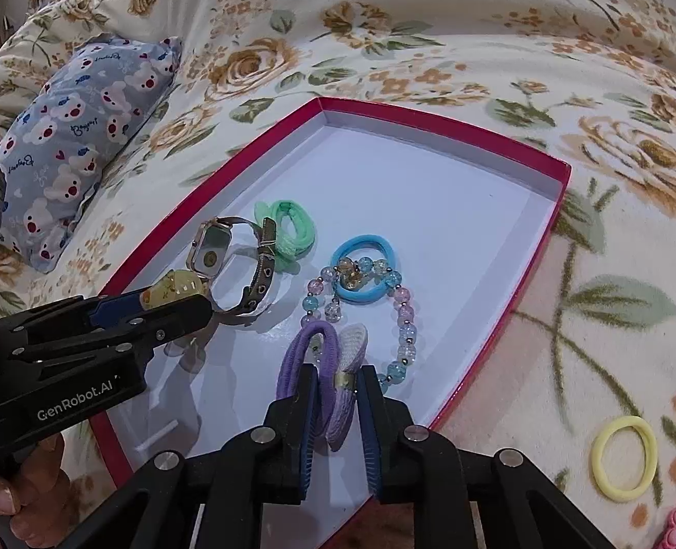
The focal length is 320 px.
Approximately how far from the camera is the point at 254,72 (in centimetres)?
43.3

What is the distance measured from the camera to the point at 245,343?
164 millimetres

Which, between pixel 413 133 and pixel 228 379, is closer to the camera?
pixel 228 379

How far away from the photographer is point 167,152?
0.41 m

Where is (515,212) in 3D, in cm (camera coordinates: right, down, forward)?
(10.5, -3.8, 16.4)

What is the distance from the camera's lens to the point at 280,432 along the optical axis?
7.9 cm

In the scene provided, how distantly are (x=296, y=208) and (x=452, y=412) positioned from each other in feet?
0.50

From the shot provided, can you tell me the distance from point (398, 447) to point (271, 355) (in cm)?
9.6

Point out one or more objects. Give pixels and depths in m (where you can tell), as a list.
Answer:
- yellow hair tie (624,459)
- blue bear-print pillow (77,144): 0.397 m
- pink clip (673,535)

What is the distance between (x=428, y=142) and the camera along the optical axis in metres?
0.21

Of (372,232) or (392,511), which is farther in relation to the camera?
(372,232)

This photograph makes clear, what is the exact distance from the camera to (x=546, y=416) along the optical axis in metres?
0.10

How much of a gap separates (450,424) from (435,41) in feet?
1.44

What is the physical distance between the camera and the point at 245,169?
23.6cm

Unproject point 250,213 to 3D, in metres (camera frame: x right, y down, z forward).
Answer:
(-0.064, -0.046, 0.225)

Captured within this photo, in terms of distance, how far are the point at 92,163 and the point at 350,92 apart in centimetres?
49.6

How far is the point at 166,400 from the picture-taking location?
6.10 inches

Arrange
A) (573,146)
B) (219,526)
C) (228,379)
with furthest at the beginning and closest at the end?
1. (573,146)
2. (228,379)
3. (219,526)
